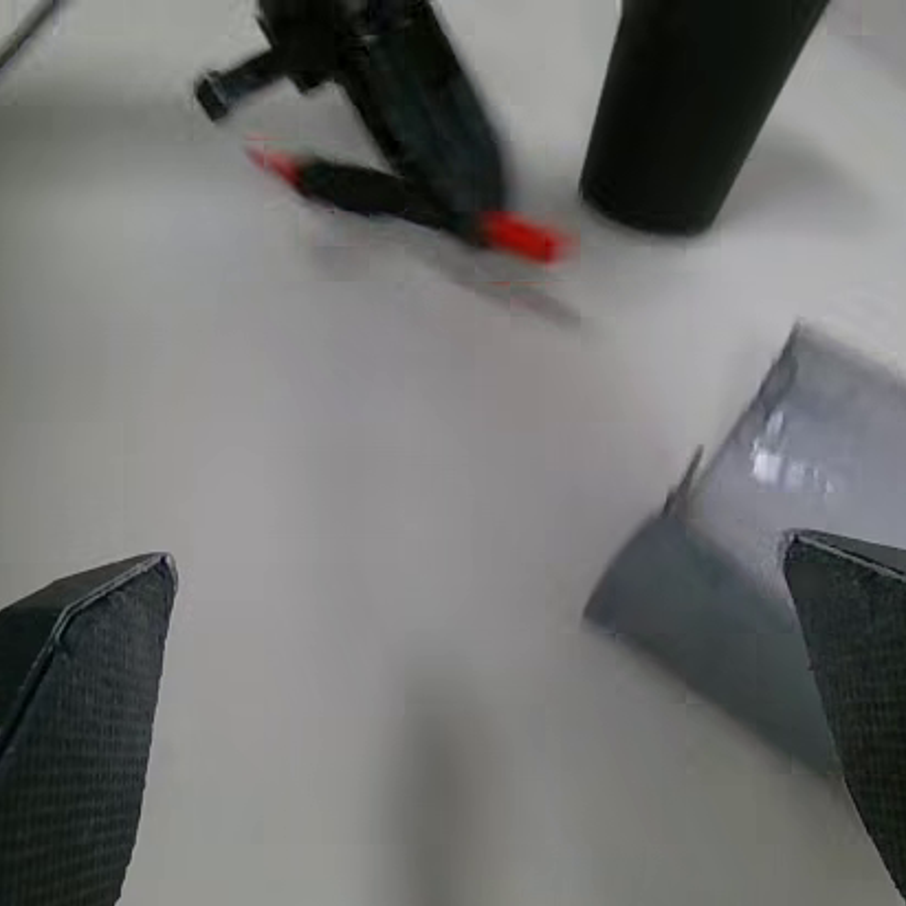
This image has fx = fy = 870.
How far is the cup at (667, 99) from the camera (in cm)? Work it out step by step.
Actual size ≈ 6.2 cm
Edges: (603, 83), (763, 123)
Size in pixels = sqrt((763 - 603)^2 + (123 - 83)^2) = 165 px
Distance from the camera = focal length * actual size / size in pixels = 870 * 6.2 / 165 = 32.7 cm
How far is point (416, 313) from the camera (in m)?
0.292
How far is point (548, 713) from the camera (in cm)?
20.0
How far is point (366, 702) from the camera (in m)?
0.195
